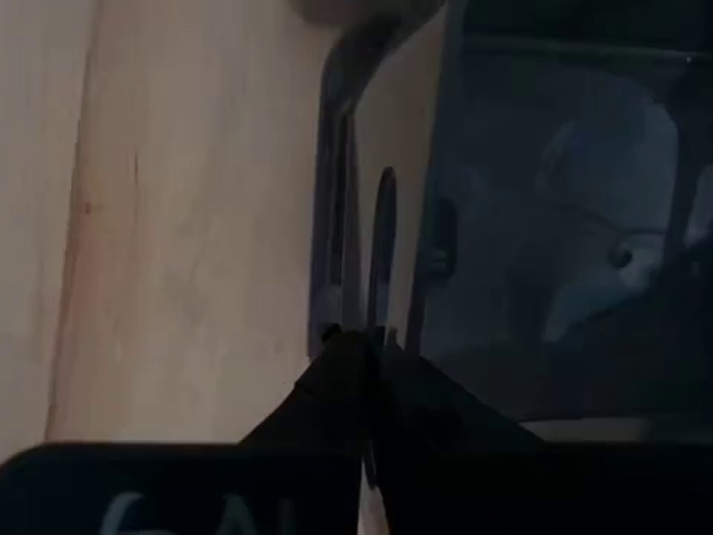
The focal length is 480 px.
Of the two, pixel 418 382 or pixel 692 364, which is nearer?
pixel 418 382

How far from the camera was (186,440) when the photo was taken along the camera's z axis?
0.277 meters

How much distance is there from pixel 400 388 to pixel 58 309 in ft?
0.811

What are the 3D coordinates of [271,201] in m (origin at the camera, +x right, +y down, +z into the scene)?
(-0.046, -0.035, 0.254)

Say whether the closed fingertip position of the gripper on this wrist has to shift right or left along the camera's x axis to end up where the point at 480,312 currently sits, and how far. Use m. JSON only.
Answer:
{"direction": "right", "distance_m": 0.061}

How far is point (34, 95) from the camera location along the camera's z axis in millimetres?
231

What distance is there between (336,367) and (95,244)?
21.8cm

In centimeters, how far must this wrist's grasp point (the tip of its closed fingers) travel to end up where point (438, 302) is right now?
14.9

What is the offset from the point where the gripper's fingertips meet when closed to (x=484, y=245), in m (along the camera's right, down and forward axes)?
(0.062, -0.031, 0.141)

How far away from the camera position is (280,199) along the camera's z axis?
0.834ft

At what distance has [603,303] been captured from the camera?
26.1cm

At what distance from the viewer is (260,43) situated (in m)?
0.237

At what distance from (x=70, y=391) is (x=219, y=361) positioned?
0.289ft

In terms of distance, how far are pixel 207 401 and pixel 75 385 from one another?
7.6 centimetres

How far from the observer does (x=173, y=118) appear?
0.240 meters

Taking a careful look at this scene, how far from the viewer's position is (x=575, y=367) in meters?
0.262

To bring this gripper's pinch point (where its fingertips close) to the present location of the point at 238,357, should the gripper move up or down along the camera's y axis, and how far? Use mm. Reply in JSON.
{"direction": "down", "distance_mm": 31}

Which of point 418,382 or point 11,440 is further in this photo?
point 11,440

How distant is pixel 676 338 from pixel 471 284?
0.379 ft

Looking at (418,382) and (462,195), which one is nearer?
(418,382)

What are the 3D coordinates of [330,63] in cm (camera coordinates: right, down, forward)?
(-1.3, -10.2, 24.1)

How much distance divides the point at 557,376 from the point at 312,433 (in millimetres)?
233

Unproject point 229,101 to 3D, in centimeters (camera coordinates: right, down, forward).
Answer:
(-6.5, -8.4, 24.1)

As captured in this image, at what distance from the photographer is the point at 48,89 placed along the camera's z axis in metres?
0.231

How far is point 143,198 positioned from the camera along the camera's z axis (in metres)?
0.247
